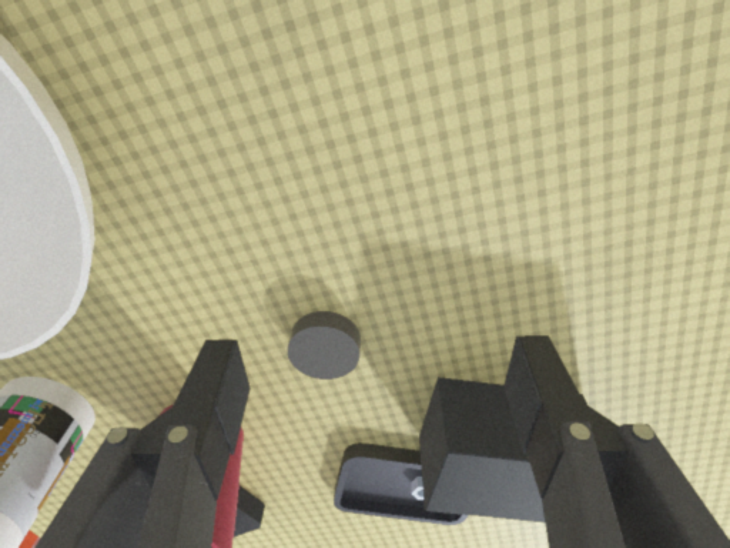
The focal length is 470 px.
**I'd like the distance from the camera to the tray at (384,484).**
350mm.

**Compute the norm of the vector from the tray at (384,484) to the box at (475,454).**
131mm.

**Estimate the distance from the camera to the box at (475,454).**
245mm.

